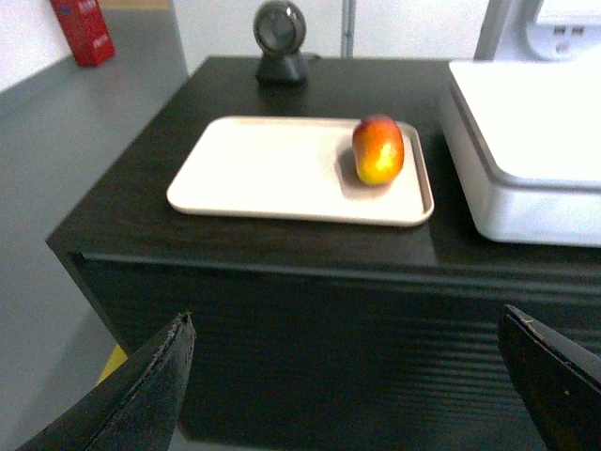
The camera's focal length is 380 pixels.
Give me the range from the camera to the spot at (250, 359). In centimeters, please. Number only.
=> 49.9
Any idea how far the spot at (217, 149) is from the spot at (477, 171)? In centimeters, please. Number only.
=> 34.1
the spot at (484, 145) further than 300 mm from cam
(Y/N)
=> Y.
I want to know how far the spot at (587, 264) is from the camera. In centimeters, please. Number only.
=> 36.3
